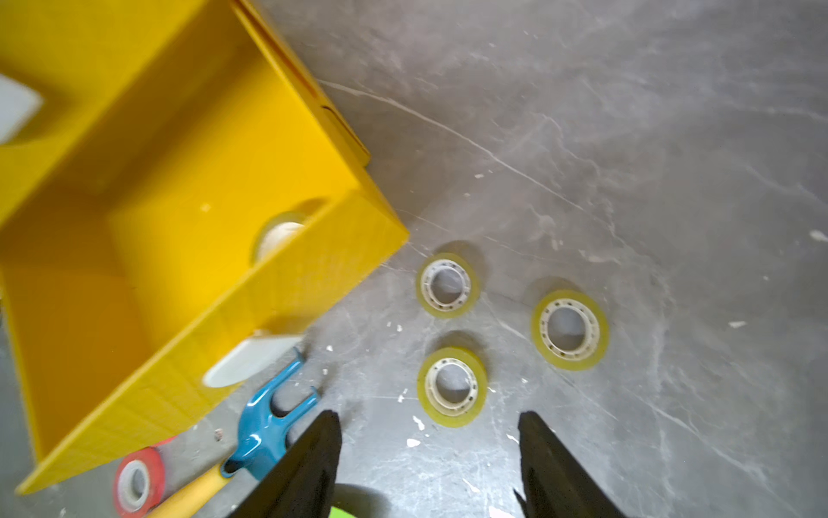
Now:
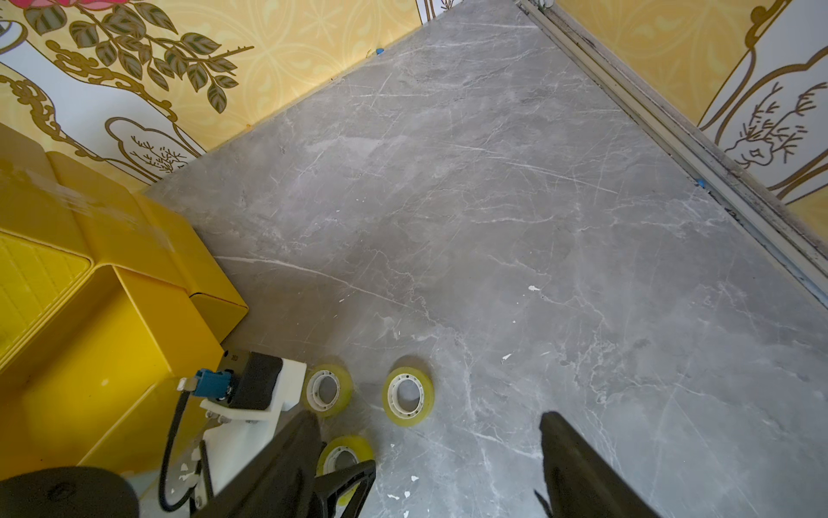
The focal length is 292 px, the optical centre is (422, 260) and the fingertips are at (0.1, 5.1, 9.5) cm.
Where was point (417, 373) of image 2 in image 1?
[592, 306]
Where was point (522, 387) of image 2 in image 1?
[753, 374]
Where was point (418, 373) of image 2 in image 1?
[594, 307]
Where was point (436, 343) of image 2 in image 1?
[618, 272]
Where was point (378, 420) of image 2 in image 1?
[509, 345]
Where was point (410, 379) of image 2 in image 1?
[574, 310]
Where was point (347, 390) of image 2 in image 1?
[473, 295]
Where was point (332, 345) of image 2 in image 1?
[457, 232]
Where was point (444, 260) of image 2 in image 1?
[659, 156]
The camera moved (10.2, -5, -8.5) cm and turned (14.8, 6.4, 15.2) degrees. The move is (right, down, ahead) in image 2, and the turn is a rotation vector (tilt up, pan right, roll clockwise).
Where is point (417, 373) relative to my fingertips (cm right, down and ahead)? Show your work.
In image 1: (592, 306)
Lens distortion: small
With the camera's turn undone = (592, 306) rotated by (-14.8, -6.4, -15.2) degrees = (575, 339)
Parallax in x = 575 − 417 = 158 px
Pixels from centre = 575 − 422 = 153 px
Depth = (focal length × move right − pixels from centre × move ahead) ÷ parallax = (292 × 10.2 − 153 × (-8.5)) ÷ 158 = (2978.4 − (-1300.5)) ÷ 158 = 4278.9 ÷ 158 = 27.1 cm
Right of the camera ≈ -0.5 cm
Down from the camera ≈ 9.7 cm
Offset = (right, down, depth) − fingertips = (-0.5, 9.7, 27.1) − (0.1, 5.1, 9.5) = (-0.6, 4.6, 17.6) cm
Would closing now pinch that exact spot? no
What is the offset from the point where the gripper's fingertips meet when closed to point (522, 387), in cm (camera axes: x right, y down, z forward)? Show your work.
In image 1: (753, 374)
Lens distortion: small
With the camera's turn undone = (753, 374) rotated by (-14.8, -6.4, -15.2) degrees = (739, 360)
Parallax in x = 739 − 522 = 217 px
Pixels from centre = 739 − 422 = 317 px
Depth = (focal length × move right − pixels from centre × move ahead) ÷ parallax = (292 × 10.2 − 317 × (-8.5)) ÷ 217 = (2978.4 − (-2694.5)) ÷ 217 = 5672.9 ÷ 217 = 26.1 cm
Right of the camera ≈ 8.9 cm
Down from the camera ≈ 10.6 cm
Offset = (right, down, depth) − fingertips = (8.9, 10.6, 26.1) − (0.1, 5.1, 9.5) = (8.8, 5.5, 16.6) cm
Would closing now pinch that exact spot? no
